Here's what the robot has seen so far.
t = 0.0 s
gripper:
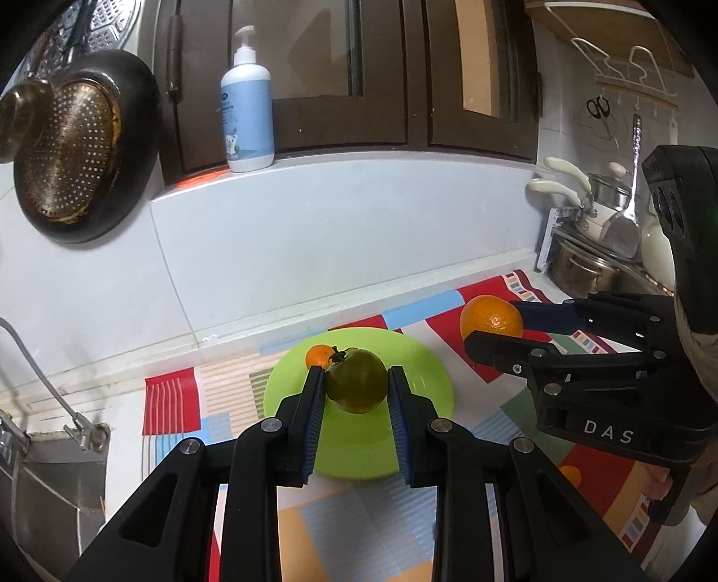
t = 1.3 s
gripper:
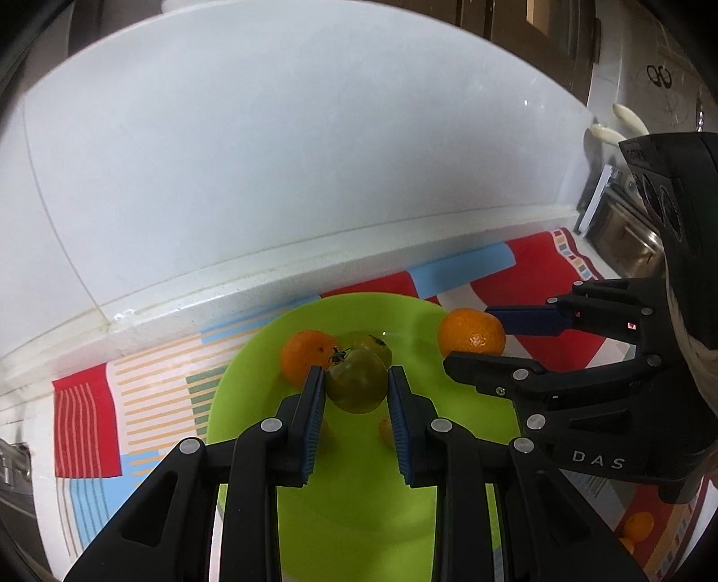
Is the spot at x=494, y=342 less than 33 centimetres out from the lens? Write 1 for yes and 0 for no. 1
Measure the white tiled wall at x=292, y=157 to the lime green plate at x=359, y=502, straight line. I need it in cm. 21.6 centimetres
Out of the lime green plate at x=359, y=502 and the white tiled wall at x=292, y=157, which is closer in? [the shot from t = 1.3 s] The lime green plate
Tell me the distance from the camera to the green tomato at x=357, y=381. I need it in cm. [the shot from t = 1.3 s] 10.4 centimetres
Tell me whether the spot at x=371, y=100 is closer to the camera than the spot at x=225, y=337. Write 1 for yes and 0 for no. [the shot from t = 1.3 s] 1
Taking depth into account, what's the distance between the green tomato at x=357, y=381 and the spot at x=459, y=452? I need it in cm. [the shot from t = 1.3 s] 5.1 centimetres
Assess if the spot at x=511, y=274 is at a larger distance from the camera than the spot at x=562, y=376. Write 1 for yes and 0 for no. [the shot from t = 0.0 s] 1
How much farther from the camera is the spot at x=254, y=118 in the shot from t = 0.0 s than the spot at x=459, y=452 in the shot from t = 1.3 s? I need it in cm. 17.3 centimetres
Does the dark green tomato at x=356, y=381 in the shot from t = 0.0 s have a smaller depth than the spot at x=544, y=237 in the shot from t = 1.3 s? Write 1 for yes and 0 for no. 1
